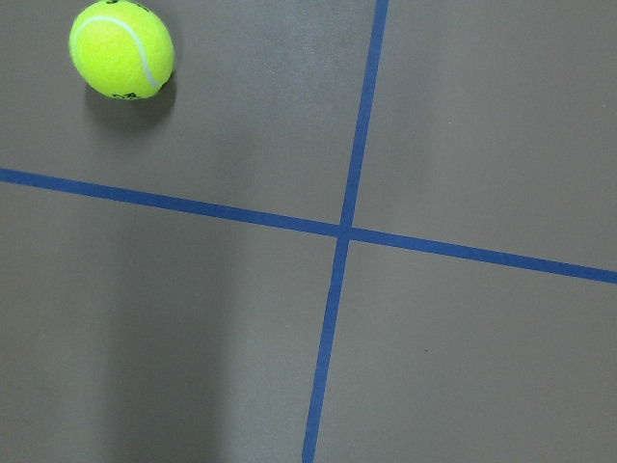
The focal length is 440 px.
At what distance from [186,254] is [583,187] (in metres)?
0.336

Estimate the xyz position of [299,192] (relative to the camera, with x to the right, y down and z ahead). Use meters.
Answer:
(-0.008, -0.030, 0.361)

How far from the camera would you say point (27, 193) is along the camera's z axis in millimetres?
346

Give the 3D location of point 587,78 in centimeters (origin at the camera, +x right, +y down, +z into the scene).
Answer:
(23.9, -12.9, 37.9)

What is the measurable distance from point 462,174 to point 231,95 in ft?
0.655

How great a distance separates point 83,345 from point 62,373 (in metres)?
0.027

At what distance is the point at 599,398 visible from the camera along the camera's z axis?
37.5 cm

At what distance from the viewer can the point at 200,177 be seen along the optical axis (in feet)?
1.165

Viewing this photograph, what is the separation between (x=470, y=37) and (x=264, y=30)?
0.566ft

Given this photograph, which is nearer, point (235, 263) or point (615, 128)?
point (235, 263)

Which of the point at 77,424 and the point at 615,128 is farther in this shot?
the point at 615,128

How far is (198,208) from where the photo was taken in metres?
0.355

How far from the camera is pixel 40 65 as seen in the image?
0.348 metres

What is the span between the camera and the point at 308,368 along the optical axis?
359mm

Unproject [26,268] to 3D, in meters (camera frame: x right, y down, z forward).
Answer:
(-0.219, 0.030, 0.345)

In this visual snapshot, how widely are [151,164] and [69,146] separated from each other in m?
0.065

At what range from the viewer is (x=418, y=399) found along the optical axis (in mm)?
364

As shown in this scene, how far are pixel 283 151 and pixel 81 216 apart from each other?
0.167 metres

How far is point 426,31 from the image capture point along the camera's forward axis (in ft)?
1.216

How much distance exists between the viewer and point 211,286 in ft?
1.164
